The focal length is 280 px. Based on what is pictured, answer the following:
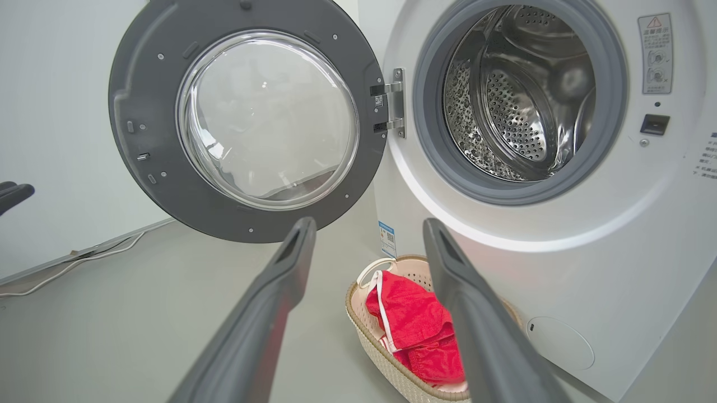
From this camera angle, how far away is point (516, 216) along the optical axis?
1.470 ft

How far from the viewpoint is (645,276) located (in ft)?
1.046

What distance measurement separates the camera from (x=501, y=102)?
27.72 inches

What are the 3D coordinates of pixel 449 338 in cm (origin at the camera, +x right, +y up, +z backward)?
(16.3, -24.5, -48.1)

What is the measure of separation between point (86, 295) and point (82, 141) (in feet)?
1.493

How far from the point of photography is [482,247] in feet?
1.642

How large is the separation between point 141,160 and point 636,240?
0.648 metres

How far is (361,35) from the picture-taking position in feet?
1.501

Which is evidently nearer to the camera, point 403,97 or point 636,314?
point 636,314

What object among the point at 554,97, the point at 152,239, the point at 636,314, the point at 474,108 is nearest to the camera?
the point at 636,314

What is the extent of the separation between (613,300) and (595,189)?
15.5 centimetres

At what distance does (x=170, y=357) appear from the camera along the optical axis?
0.597 meters

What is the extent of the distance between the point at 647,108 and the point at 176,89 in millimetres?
564

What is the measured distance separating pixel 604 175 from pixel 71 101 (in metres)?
1.170

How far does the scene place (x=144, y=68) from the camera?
350mm

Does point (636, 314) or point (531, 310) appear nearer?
point (636, 314)

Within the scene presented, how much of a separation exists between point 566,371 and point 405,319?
29.6cm

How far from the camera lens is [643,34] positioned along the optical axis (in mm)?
255

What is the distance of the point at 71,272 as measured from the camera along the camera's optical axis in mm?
902

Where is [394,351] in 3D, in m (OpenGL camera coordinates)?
(0.067, -0.273, -0.493)

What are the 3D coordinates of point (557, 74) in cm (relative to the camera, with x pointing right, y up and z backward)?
(45.3, 28.3, -60.9)

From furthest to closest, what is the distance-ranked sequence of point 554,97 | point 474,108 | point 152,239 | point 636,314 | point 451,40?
1. point 152,239
2. point 474,108
3. point 554,97
4. point 451,40
5. point 636,314
